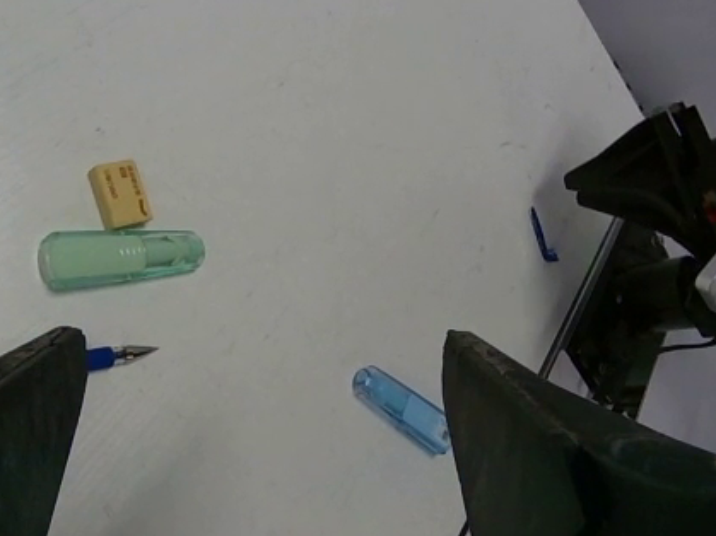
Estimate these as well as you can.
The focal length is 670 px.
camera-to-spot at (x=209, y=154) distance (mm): 375
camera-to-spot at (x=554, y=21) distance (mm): 661
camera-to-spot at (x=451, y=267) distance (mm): 497
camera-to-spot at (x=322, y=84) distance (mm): 443
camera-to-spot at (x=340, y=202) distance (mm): 436
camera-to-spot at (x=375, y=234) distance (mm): 451
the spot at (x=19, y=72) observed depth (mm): 310
